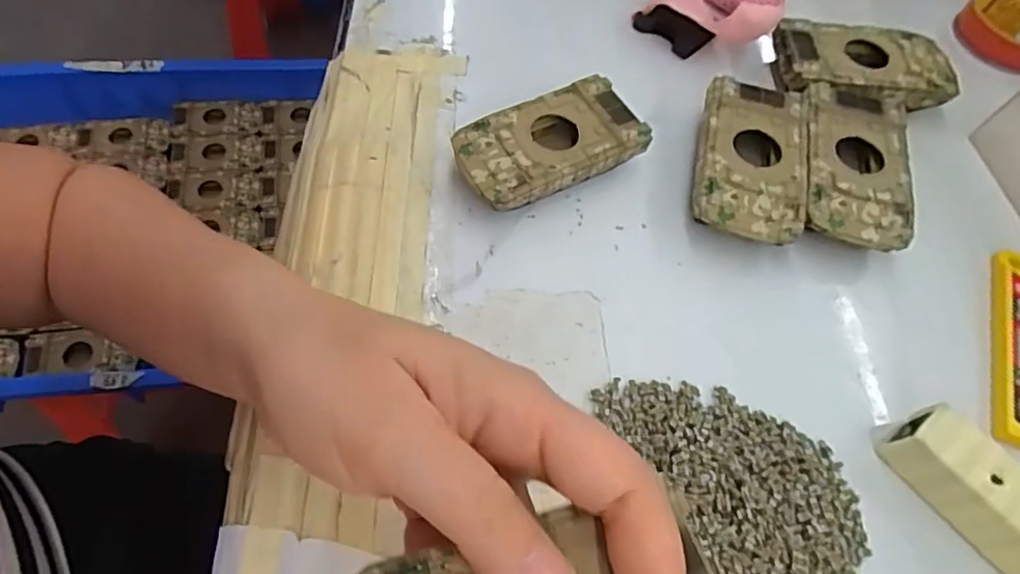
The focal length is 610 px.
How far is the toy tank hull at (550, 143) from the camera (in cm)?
32.0
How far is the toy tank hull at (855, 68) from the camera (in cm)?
35.5
